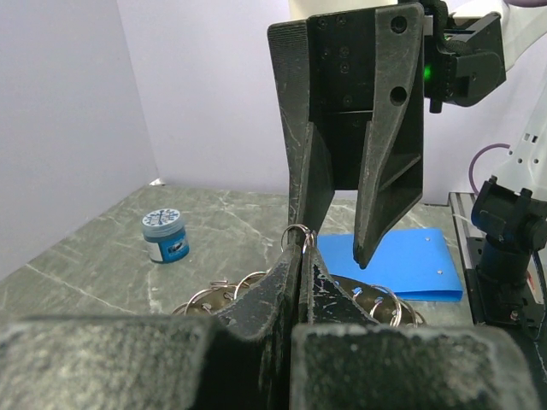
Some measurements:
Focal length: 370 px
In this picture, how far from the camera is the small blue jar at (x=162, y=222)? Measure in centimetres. That's 58.4 cm.
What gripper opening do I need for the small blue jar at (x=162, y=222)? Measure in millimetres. roughly 60 mm
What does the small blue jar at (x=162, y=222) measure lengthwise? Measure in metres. Approximately 0.087 m.
